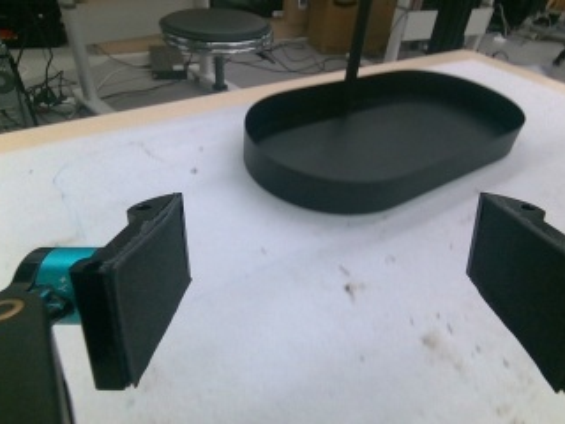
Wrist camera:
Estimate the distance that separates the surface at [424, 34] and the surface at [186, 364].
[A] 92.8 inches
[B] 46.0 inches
A
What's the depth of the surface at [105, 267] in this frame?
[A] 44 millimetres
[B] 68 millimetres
B
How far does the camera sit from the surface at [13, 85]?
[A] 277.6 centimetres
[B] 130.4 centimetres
B
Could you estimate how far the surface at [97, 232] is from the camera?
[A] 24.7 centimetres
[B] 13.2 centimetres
A
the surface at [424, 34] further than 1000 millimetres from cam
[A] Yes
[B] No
A
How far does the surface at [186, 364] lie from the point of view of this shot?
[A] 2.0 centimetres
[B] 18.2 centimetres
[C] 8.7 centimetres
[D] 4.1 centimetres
B
